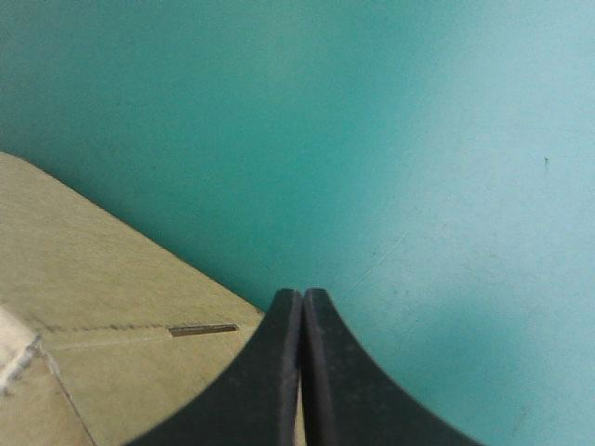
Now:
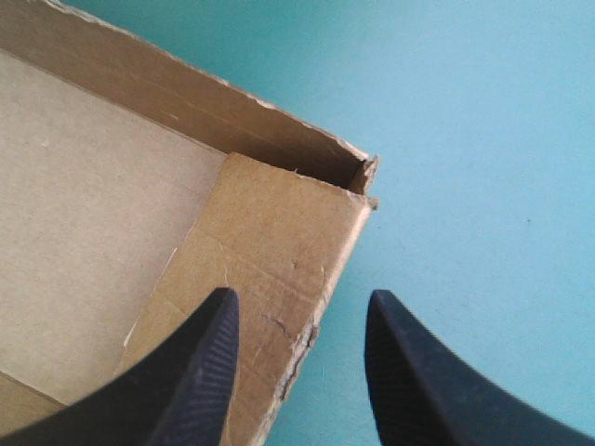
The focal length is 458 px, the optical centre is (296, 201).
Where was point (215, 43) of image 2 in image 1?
[235, 80]
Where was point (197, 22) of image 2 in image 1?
[221, 69]
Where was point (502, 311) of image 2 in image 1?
[533, 257]
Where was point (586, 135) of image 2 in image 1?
[590, 62]
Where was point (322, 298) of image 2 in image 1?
moved
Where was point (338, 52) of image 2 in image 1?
[332, 58]
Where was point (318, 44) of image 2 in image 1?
[314, 56]
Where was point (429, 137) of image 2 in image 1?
[425, 106]
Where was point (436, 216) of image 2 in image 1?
[444, 176]
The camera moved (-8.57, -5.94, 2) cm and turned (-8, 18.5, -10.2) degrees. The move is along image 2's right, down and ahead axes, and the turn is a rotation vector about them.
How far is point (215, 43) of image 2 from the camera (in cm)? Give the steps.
Match in image 1: (235, 80)
Lens distortion: small
With the camera's turn undone = (235, 80) rotated by (8, -18.5, 10.2) degrees = (98, -33)
Disparity in x = 98 - 215 = -117 px
Pixels from centre = 98 - 296 = -198 px
Depth = (focal length · move right - pixels from centre · move ahead) / disparity = (458 · (-8.57) - (-198) · 2) / (-117) = (-3925.06 - (-396)) / (-117) = -3529.06 / (-117) = 30.2 cm
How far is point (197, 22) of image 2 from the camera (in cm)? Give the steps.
Match in image 1: (221, 69)
Lens distortion: small
With the camera's turn undone = (221, 69) rotated by (8, -18.5, 10.2) degrees = (82, -51)
Disparity in x = 82 - 197 = -115 px
Pixels from centre = 82 - 296 = -214 px
Depth = (focal length · move right - pixels from centre · move ahead) / disparity = (458 · (-8.57) - (-214) · 2) / (-115) = (-3925.06 - (-428)) / (-115) = -3497.06 / (-115) = 30.4 cm
